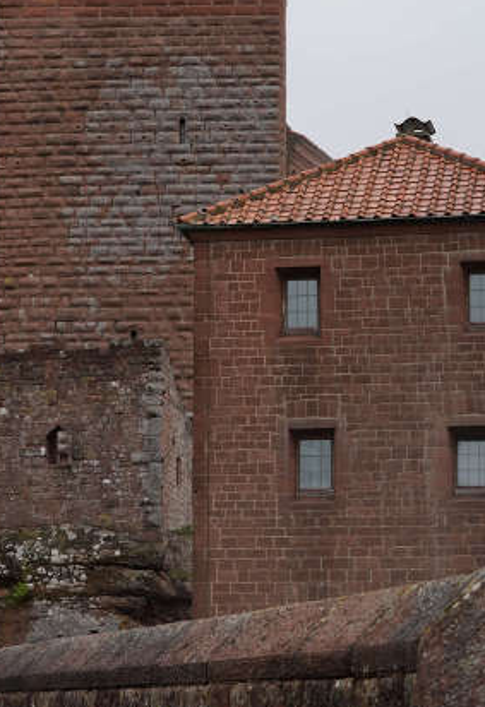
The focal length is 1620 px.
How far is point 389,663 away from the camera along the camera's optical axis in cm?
522

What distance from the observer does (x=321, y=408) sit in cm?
2024

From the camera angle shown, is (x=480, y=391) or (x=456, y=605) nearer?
(x=456, y=605)

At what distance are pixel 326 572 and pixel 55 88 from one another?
15.8 meters

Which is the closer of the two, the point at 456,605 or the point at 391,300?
the point at 456,605

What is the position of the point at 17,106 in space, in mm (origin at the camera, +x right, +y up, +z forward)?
(-4504, 4943, 32570)

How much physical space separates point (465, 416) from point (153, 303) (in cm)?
1239

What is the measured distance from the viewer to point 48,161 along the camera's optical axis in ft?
106

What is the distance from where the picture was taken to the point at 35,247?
32091 millimetres

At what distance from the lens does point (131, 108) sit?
3233 cm

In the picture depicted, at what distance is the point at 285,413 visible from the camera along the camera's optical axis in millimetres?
20274

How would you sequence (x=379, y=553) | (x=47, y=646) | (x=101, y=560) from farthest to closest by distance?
1. (x=101, y=560)
2. (x=379, y=553)
3. (x=47, y=646)

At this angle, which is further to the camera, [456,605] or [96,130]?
[96,130]

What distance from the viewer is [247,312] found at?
20.6 metres

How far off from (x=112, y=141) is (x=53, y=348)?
18.5 ft

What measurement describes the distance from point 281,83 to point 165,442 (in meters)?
8.96

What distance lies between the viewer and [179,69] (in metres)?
32.4

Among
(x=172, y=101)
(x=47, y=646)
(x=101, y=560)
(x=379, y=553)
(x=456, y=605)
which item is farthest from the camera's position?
(x=172, y=101)

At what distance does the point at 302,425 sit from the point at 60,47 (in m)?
14.9

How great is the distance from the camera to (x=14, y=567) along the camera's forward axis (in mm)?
25889

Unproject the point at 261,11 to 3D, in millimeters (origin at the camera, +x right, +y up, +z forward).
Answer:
(362, 6772, 32501)

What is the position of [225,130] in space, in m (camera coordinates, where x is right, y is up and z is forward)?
(-0.35, 4.38, 32.20)

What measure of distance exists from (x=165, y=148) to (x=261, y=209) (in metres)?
11.4
